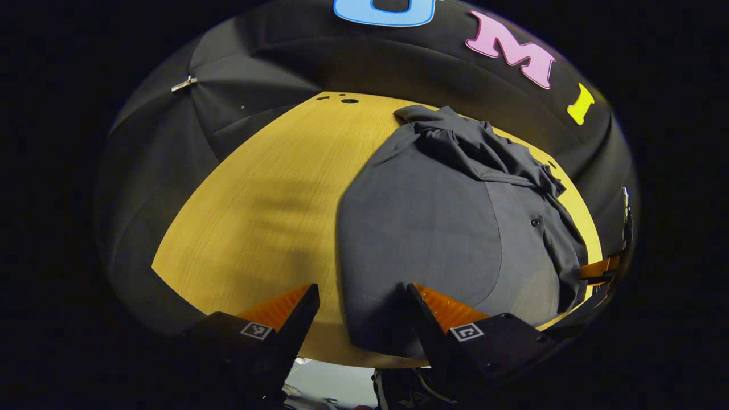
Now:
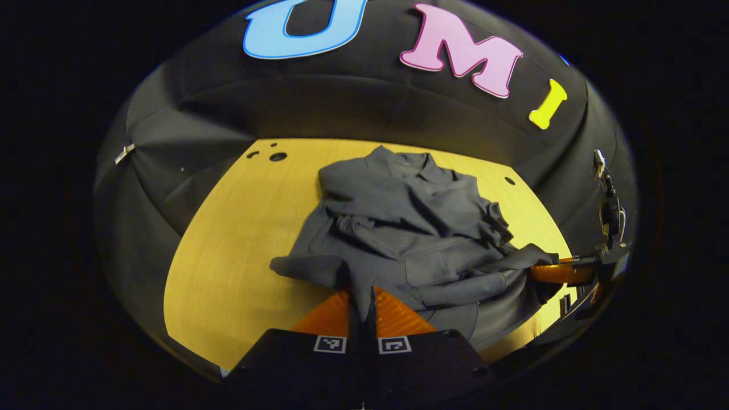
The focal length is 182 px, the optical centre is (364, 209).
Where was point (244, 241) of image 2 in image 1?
[322, 145]
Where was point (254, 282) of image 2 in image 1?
[332, 176]
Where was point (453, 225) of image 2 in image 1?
[522, 163]
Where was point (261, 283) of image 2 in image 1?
[341, 177]
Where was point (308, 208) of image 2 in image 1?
[391, 132]
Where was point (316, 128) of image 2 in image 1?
[388, 85]
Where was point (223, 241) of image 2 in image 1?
[294, 145]
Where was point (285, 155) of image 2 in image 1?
[356, 100]
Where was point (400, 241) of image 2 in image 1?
[479, 166]
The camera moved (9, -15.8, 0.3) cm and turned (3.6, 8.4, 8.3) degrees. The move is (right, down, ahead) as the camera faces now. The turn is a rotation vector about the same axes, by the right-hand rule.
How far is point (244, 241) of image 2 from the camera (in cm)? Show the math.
Match in image 1: (322, 145)
Lens distortion: too large to triangulate
Depth ≈ 28.0 cm
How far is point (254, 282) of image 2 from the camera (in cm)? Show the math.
Match in image 1: (332, 176)
Lens distortion: too large to triangulate
Depth ≈ 23.0 cm
